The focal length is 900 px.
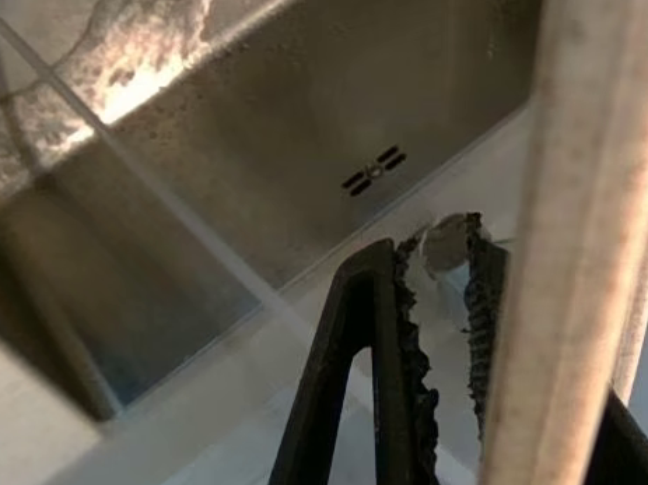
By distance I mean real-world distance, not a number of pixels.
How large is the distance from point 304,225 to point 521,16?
232 mm

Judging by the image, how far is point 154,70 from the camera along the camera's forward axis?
0.67 meters

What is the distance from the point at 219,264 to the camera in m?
0.63

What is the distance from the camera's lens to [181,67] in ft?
2.25

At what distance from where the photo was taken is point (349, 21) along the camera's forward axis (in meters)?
0.70

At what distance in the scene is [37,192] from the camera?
666 millimetres

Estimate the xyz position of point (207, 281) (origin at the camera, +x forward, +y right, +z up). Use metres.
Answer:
(0.624, -0.080, -0.028)

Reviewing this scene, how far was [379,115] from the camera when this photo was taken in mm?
661

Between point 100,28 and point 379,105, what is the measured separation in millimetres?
201

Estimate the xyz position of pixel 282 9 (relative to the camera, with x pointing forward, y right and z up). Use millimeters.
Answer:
(707, -32, 178)

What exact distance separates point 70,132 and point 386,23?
0.813 feet

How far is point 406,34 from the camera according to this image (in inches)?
27.13

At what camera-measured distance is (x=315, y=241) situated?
626 millimetres

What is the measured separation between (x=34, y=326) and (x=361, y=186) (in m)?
0.24

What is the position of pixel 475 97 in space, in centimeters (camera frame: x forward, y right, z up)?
(66.0, 10.9, 10.5)

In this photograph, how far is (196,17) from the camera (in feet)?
2.18
